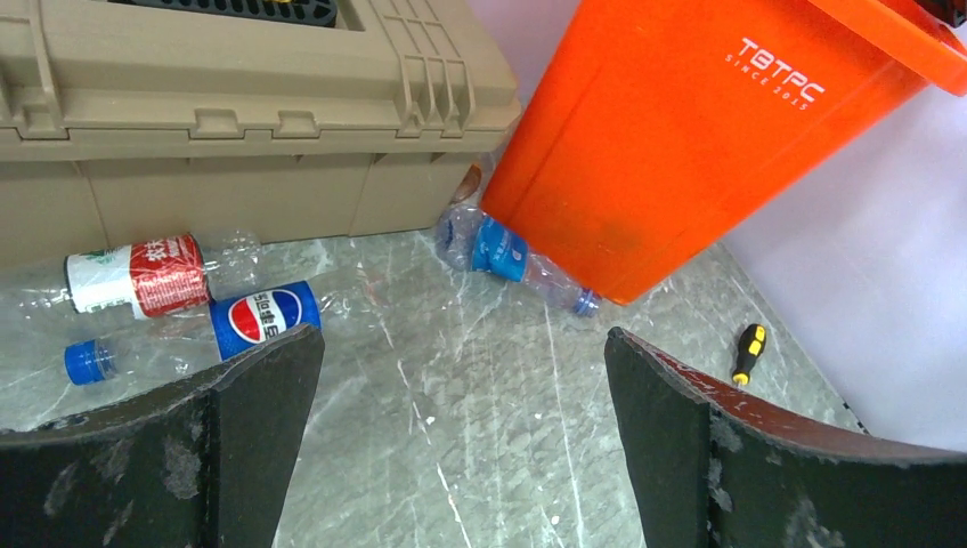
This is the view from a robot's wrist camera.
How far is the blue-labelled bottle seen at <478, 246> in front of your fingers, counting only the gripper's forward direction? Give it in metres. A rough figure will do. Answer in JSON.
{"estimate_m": 0.28}
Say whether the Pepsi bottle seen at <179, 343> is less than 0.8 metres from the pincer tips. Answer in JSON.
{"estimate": true}
